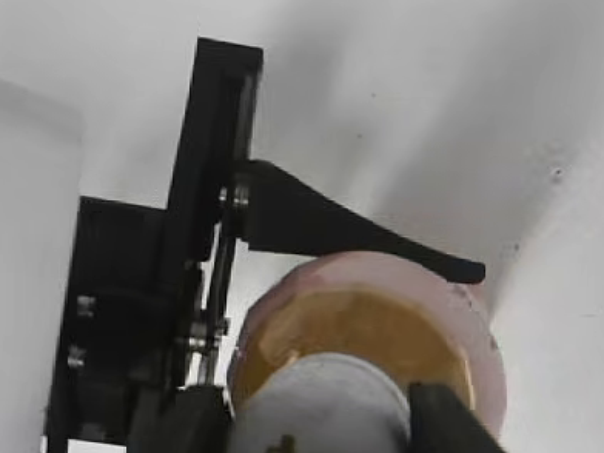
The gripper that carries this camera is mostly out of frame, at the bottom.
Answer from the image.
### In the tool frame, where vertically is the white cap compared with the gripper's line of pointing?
Up by 1.5 centimetres.

